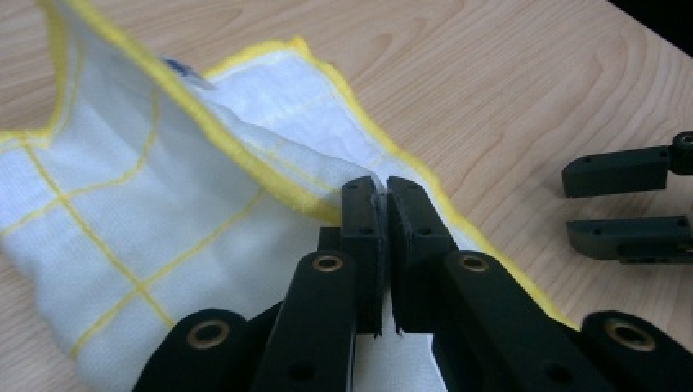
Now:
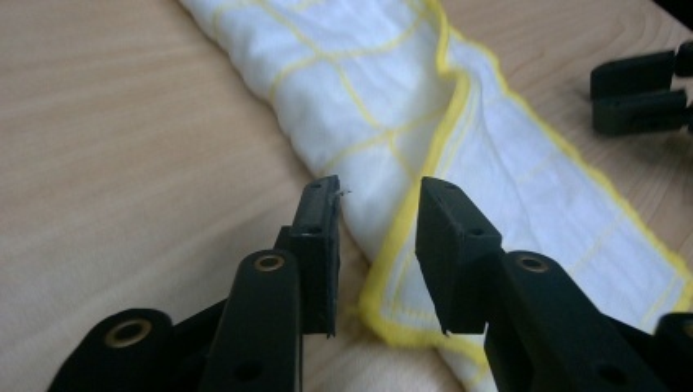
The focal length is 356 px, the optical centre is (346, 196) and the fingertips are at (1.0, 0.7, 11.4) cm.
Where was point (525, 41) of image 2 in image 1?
[480, 120]
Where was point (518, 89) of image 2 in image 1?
[469, 207]
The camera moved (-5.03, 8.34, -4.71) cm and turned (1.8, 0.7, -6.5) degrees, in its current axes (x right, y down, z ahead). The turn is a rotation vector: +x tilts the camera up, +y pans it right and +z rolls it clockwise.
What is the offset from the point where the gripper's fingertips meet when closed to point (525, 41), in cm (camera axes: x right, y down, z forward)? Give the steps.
Match in image 1: (480, 120)
Lens distortion: small
Corrected for the turn = (480, 120) rotated by (-1.8, -0.7, 6.5) degrees = (481, 147)
Parallax in y = 147 − 41 = 106 px
Pixels from centre = 147 − 196 = -49 px
Depth = (focal length × move down − pixels from centre × move ahead) ÷ parallax = (356 × 8.34 − (-49) × (-4.71)) ÷ 106 = (2969.04 − 230.79) ÷ 106 = 2738.25 ÷ 106 = 25.8 cm
Right of the camera ≈ 13.1 cm
Down from the camera ≈ -11.4 cm
From the fingertips = (right, down, depth) − fingertips = (13.1, -11.4, 25.8) − (1.0, 0.7, 11.4) = (12.1, -12.1, 14.4) cm
If I closed now, would that point be between the fingertips? no
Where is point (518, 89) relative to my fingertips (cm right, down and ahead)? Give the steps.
Match in image 1: (469, 207)
Lens distortion: small
Corrected for the turn = (469, 207) rotated by (-1.8, -0.7, 6.5) degrees = (462, 232)
Parallax in y = 232 − 89 = 143 px
Pixels from centre = 232 − 196 = 36 px
Depth = (focal length × move down − pixels from centre × move ahead) ÷ parallax = (356 × 8.34 − 36 × (-4.71)) ÷ 143 = (2969.04 − (-169.56)) ÷ 143 = 3138.6 ÷ 143 = 21.9 cm
Right of the camera = (x − centre x) × depth ÷ focal length = (518 − 346) × 21.9 ÷ 356 = 10.6 cm
Down from the camera = (y − centre y) × depth ÷ focal length = (89 − 196) × 21.9 ÷ 356 = -6.6 cm
From the fingertips = (right, down, depth) − fingertips = (10.6, -6.6, 21.9) − (1.0, 0.7, 11.4) = (9.6, -7.3, 10.5) cm
If I closed now, would that point be between the fingertips? no
